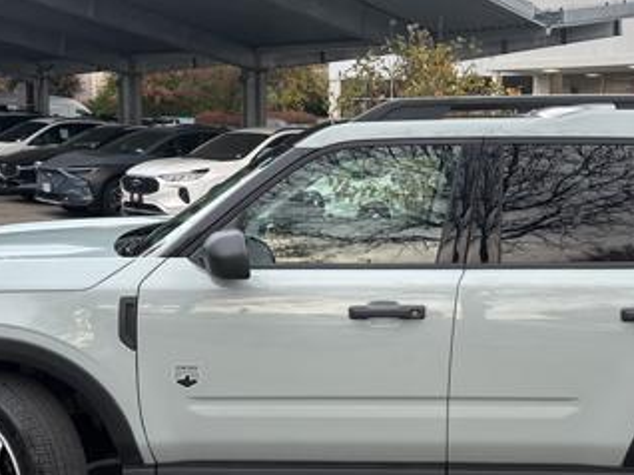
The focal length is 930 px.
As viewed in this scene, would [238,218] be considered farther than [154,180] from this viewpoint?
No

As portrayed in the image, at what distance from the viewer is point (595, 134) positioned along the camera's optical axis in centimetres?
340

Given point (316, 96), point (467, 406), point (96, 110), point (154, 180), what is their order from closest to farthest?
point (467, 406), point (154, 180), point (316, 96), point (96, 110)

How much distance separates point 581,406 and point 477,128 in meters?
1.08

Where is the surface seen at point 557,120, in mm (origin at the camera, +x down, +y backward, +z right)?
(-434, -3410, 892)

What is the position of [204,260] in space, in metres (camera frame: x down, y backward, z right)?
(0.08, -3.36, -0.40)

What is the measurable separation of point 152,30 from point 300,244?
827 inches

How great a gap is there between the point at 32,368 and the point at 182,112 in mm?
60960

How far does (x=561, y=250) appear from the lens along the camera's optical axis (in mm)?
3311

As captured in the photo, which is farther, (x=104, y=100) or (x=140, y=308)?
(x=104, y=100)

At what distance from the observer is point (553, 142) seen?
3412mm

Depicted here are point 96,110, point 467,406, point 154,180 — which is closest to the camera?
point 467,406

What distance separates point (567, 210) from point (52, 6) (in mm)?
20333

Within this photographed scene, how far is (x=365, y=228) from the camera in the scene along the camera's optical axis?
3.45m

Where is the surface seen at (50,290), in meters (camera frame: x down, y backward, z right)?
(0.19, -3.47, -0.95)

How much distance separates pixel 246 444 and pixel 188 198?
8.95 m

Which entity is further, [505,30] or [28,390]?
[505,30]

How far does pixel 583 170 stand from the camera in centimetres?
338

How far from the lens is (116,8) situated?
22.7 metres

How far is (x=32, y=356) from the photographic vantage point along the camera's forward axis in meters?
3.45

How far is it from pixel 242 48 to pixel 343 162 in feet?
72.5

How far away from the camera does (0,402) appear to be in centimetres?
347

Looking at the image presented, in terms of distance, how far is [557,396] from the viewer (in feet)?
10.6
